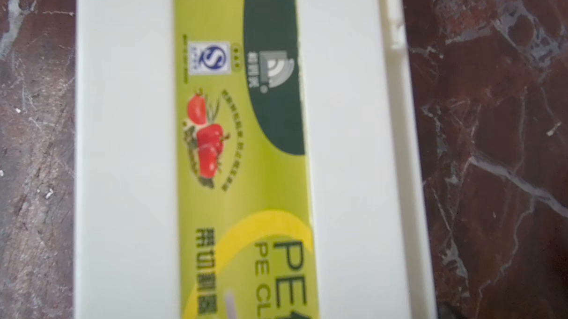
**Question:** How far is the yellow-green label from my fingertips? Measure in inches.
**Answer:** 1.7

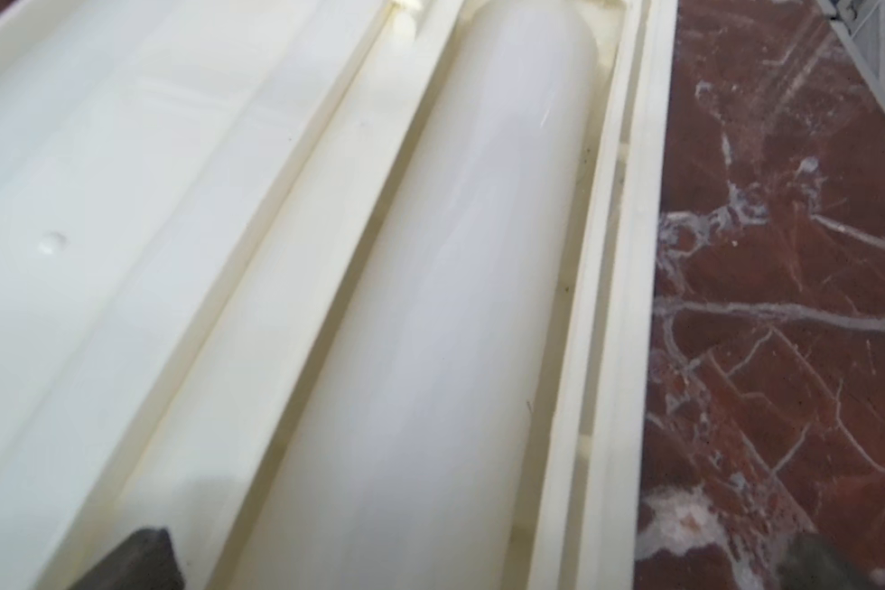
**Question:** How far is the roll at x=446, y=323 from my fingertips? Measure in inches.
**Answer:** 1.9

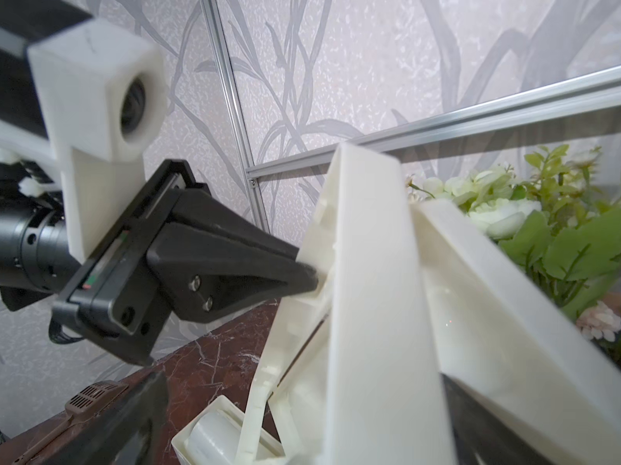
**Question:** How far is the roll at x=212, y=438 from my fingertips? Measure in inches.
**Answer:** 14.3

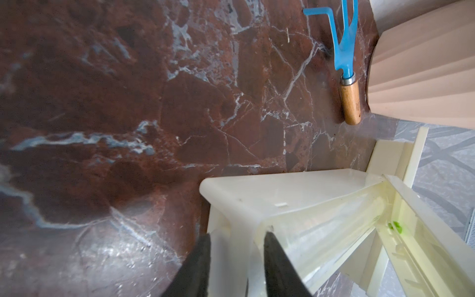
**Question:** How far is the peach pot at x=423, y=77 from my fingertips? Measure in inches.
**Answer:** 14.3

